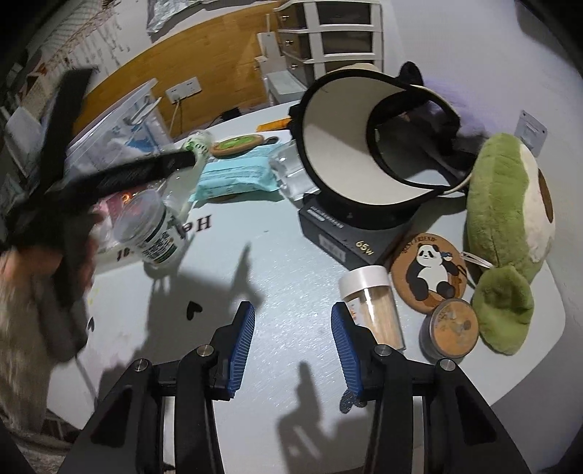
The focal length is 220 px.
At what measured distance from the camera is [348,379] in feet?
0.251

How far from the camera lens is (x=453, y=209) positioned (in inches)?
9.96

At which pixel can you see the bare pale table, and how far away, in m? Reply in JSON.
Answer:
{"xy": [292, 292], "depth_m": 0.241}

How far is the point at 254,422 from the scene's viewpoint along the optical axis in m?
0.174

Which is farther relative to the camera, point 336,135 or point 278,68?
point 278,68

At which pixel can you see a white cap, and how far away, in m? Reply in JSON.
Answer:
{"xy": [366, 279], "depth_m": 0.185}

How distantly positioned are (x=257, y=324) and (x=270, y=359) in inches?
1.61

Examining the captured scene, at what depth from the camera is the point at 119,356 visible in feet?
0.749

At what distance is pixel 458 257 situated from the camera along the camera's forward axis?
21.1 cm

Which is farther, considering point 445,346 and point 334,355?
point 334,355

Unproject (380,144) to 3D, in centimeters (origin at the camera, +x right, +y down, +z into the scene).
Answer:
(14.8, -18.1, 33.6)

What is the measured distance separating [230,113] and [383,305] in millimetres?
1061

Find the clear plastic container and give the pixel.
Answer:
[120,124]

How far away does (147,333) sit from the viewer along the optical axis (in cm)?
24.2

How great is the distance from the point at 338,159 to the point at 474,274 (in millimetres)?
209

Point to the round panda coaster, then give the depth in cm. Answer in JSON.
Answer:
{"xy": [428, 272], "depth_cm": 21.1}

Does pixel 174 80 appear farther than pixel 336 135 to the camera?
Yes

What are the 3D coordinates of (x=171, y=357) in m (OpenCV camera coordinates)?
(-0.149, 0.130, 0.221)

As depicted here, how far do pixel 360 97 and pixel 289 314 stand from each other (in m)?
0.249

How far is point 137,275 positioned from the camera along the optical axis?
0.969 ft

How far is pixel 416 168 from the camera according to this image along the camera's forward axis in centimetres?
29.5
